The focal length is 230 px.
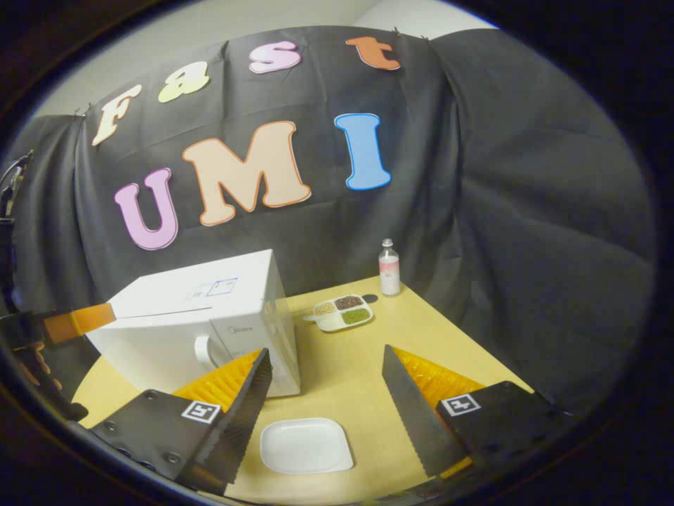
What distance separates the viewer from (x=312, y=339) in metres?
0.531

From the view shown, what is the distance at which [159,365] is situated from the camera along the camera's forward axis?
259 millimetres

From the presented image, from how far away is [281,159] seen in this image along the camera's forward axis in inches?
24.04

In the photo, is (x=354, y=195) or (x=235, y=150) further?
(x=354, y=195)

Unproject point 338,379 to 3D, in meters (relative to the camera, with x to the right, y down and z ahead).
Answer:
(0.008, 0.293, 0.391)

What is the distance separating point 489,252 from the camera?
0.722 meters

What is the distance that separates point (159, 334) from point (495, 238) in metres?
0.990

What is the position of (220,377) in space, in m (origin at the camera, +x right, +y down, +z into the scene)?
(-0.060, 0.074, 0.088)

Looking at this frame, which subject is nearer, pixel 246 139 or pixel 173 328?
pixel 173 328

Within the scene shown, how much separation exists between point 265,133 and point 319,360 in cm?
72.4

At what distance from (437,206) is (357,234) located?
1.133 ft

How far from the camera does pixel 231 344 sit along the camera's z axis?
270 millimetres

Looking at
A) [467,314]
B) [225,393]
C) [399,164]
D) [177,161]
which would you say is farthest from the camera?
[467,314]

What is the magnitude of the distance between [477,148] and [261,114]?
0.772 meters

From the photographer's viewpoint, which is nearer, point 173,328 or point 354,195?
point 173,328

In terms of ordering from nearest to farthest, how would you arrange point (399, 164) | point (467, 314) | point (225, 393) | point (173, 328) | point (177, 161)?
1. point (225, 393)
2. point (173, 328)
3. point (177, 161)
4. point (399, 164)
5. point (467, 314)

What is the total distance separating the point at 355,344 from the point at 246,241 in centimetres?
47.5

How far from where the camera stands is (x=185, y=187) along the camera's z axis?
56.5 centimetres

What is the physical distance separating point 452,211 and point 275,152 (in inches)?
27.57

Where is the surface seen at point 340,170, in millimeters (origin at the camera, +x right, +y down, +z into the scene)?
(13, -295, 667)

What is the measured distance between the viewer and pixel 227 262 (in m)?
0.472

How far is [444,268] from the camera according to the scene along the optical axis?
869mm

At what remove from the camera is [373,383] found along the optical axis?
0.368 metres
